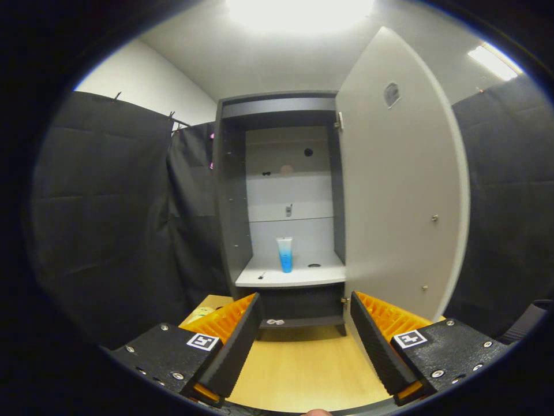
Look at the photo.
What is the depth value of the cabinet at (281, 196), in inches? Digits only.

29.3

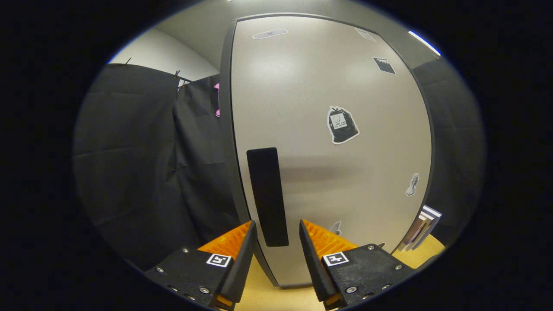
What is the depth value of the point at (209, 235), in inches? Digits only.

34.9

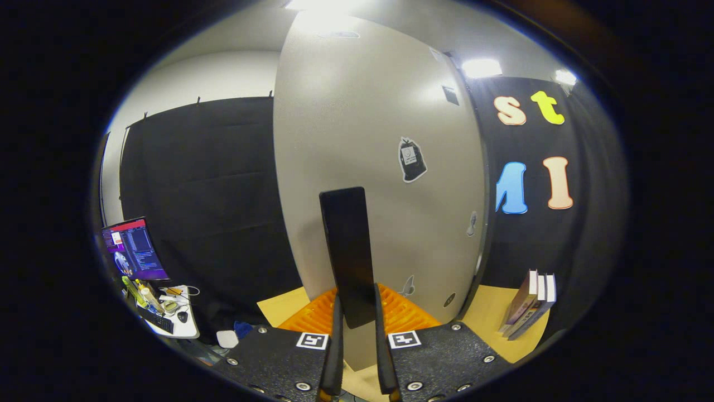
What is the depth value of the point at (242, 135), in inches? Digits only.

38.1

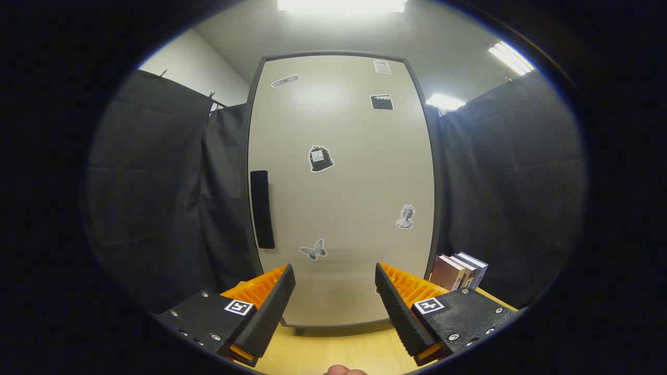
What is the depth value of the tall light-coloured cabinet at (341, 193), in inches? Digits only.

11.8

